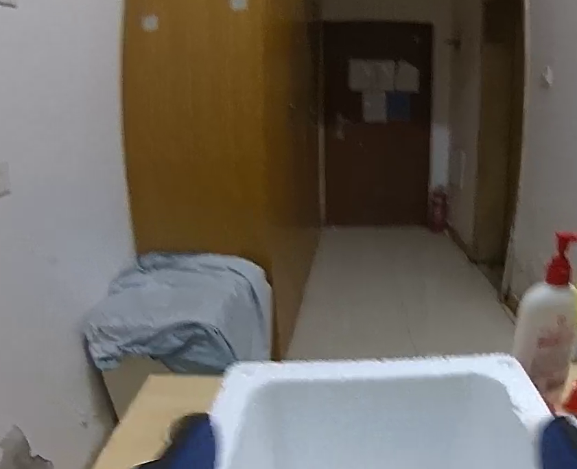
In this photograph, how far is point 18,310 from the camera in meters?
0.999

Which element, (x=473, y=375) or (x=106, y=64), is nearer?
(x=473, y=375)

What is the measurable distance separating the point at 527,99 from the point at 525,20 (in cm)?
47.1

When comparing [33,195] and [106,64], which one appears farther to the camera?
[106,64]

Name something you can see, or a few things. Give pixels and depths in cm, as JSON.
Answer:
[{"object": "grey-blue cloth", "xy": [182, 318], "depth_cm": 126.3}, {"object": "white foam box", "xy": [374, 373], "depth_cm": 22.5}]

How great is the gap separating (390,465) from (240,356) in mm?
1158

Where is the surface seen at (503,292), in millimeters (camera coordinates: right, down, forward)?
(1281, 324, 2278)

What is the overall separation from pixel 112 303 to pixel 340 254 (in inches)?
88.38

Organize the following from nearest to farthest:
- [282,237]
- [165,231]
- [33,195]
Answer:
1. [33,195]
2. [165,231]
3. [282,237]

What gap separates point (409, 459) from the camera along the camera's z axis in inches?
9.09

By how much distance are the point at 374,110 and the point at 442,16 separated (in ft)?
3.838

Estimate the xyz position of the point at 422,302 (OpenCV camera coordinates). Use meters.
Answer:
(0.799, 0.400, 2.406)

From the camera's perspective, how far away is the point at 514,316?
2.122 metres

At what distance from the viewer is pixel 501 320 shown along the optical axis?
209.8 cm

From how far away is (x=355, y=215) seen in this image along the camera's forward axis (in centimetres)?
413.8

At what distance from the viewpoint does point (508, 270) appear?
2.232 meters

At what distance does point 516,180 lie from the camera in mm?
2204

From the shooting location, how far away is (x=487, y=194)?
276.4 cm
